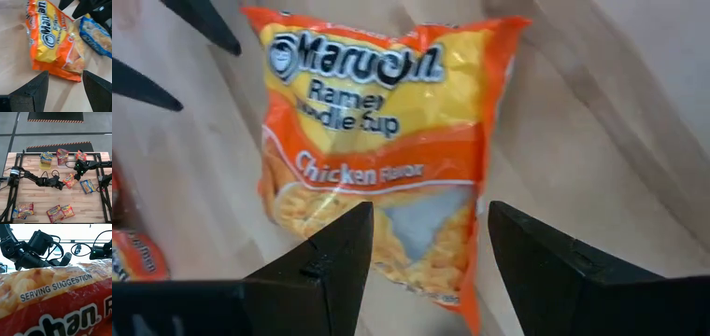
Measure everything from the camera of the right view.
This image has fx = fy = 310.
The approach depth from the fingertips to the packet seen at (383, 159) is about 2 centimetres.
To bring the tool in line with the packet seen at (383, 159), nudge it left.
